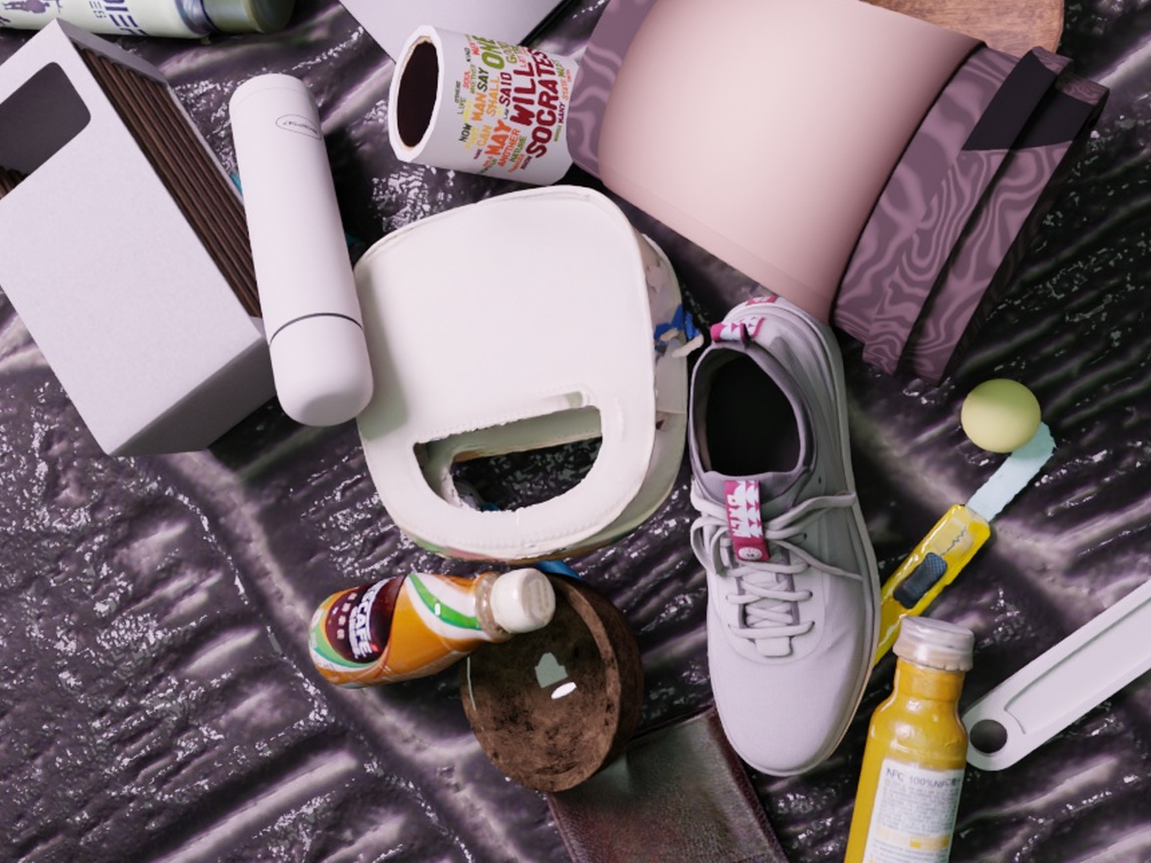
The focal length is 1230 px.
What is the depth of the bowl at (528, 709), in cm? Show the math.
Edge pixels: (623, 617), (488, 756)
Physical size across the view: about 11.2 cm
Size in pixels = sqrt((623 - 488)^2 + (756 - 617)^2) = 194 px
Depth = focal length * physical size / size in pixels = 1230 * 11.2 / 194 = 71.0 cm
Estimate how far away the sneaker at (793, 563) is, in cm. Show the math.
Edge pixels: (745, 301), (812, 769)
Physical size across the view: about 24.9 cm
Size in pixels = sqrt((812 - 745)^2 + (769 - 301)^2) = 473 px
Depth = focal length * physical size / size in pixels = 1230 * 24.9 / 473 = 64.8 cm
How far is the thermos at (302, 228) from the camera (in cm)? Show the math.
Edge pixels: (266, 73), (335, 425)
Physical size across the view: about 20.3 cm
Size in pixels = sqrt((335 - 266)^2 + (425 - 73)^2) = 359 px
Depth = focal length * physical size / size in pixels = 1230 * 20.3 / 359 = 69.6 cm
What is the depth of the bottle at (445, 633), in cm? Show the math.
Edge pixels: (309, 646), (556, 599)
Physical size across the view: about 14.3 cm
Size in pixels = sqrt((556 - 309)^2 + (646 - 599)^2) = 251 px
Depth = focal length * physical size / size in pixels = 1230 * 14.3 / 251 = 70.1 cm
